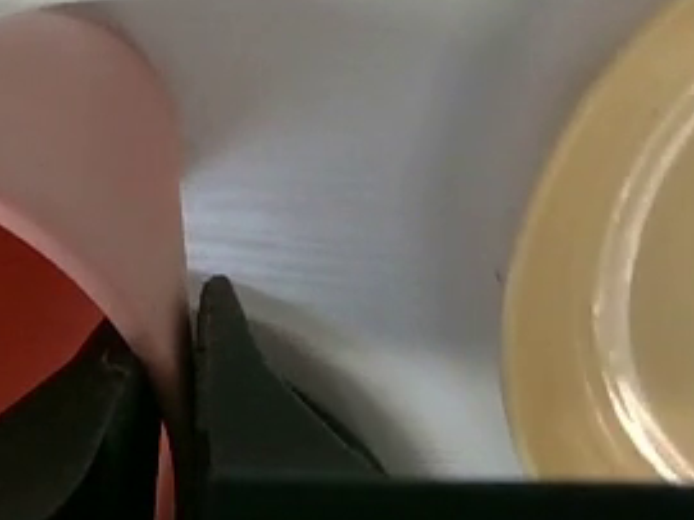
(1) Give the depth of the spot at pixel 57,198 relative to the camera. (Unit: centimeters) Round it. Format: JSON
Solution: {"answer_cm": 11}
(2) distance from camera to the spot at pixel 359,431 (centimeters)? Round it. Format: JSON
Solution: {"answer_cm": 26}
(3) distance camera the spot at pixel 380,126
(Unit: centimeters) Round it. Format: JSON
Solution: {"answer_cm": 23}
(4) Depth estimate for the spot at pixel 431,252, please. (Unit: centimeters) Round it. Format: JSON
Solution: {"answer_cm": 24}
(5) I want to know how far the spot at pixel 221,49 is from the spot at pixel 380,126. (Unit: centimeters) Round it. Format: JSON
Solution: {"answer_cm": 4}
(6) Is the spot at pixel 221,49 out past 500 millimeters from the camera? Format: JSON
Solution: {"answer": false}
